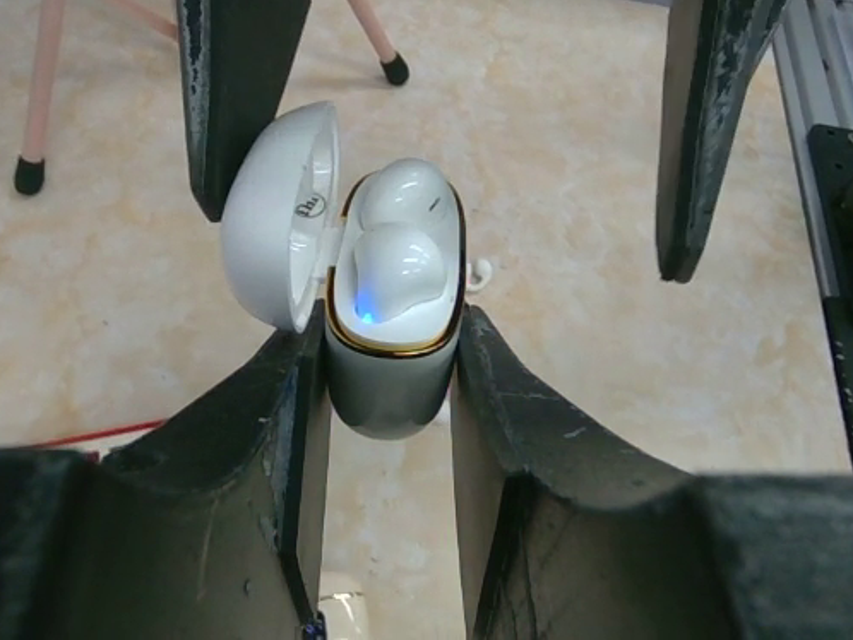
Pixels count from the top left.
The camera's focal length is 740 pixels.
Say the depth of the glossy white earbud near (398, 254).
I'd say 0.117m.

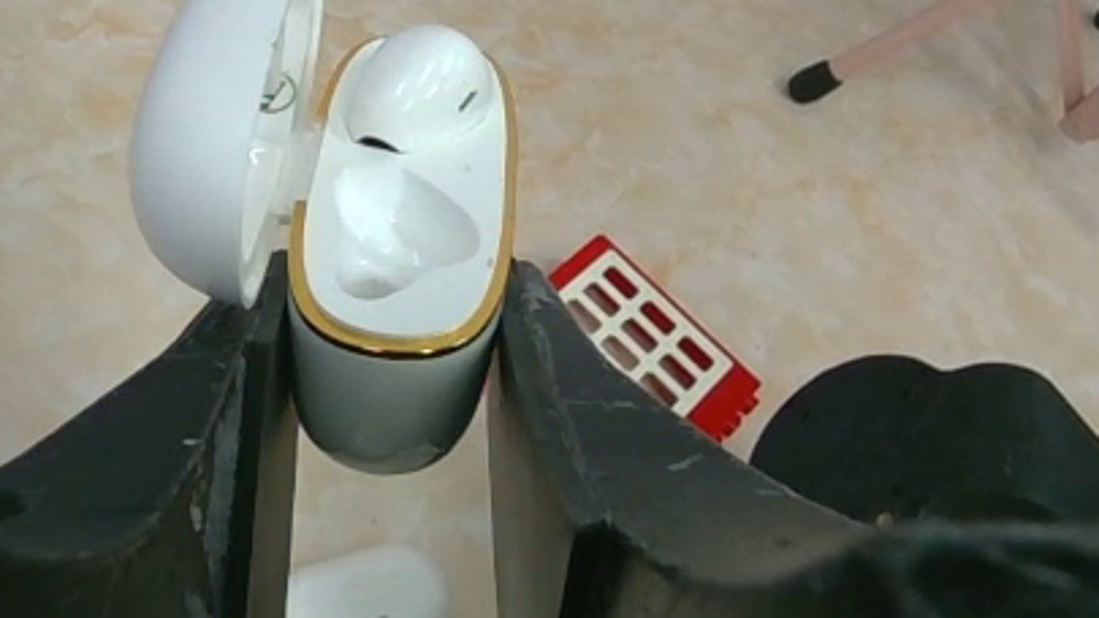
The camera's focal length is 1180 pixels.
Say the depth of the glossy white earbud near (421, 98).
I'd say 0.131m.

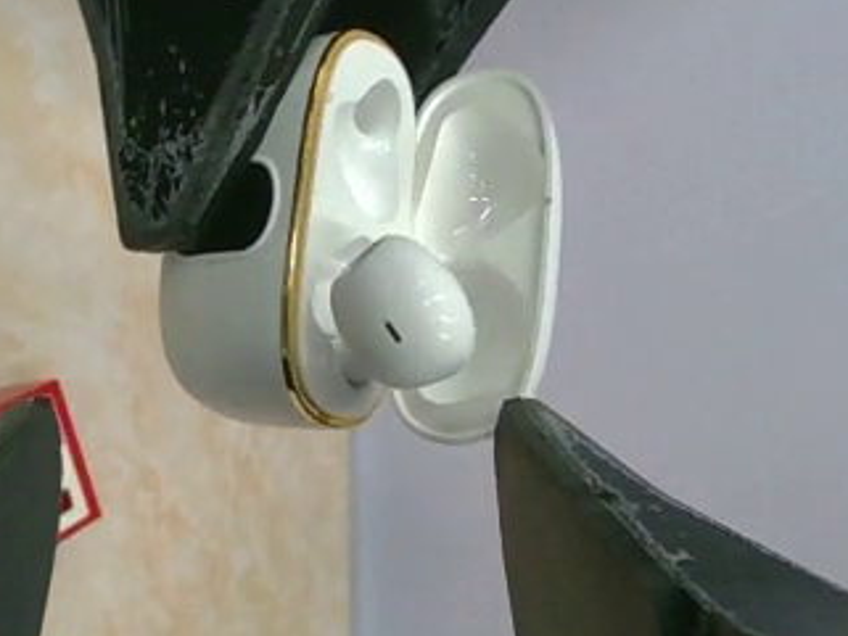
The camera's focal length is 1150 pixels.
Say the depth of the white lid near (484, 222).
I'd say 0.157m.

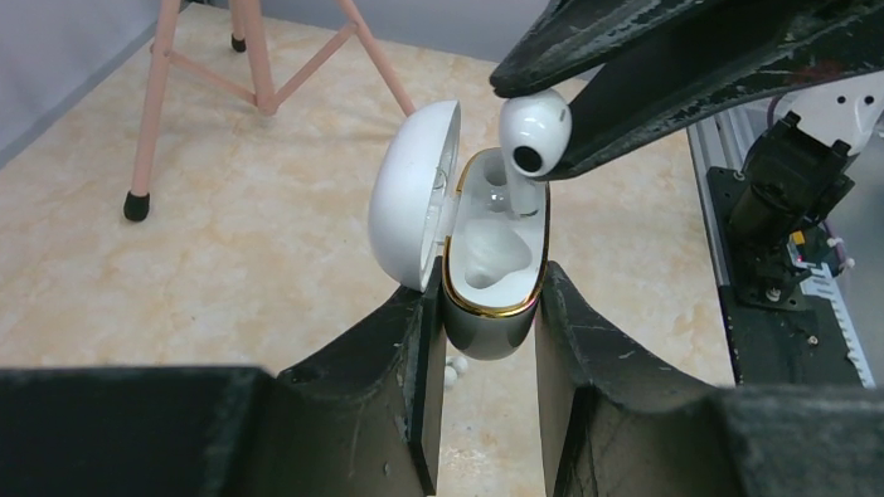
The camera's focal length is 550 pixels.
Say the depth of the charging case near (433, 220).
I'd say 0.119m.

